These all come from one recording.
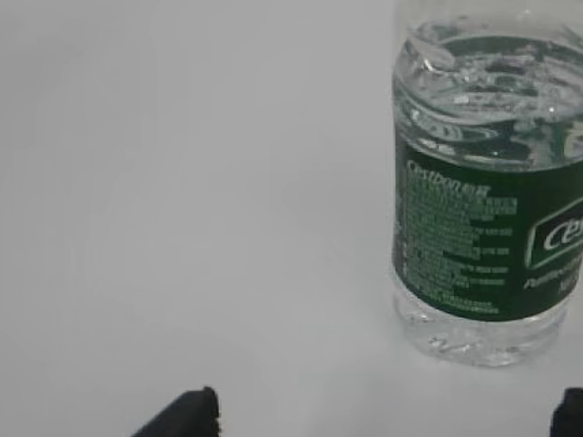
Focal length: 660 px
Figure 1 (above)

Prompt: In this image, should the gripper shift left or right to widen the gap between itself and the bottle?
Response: left

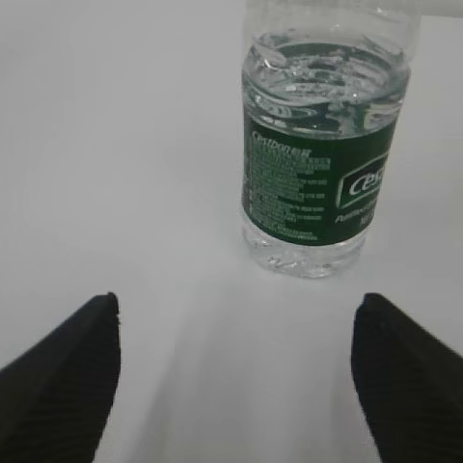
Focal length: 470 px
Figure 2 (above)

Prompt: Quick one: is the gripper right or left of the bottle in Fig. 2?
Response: left

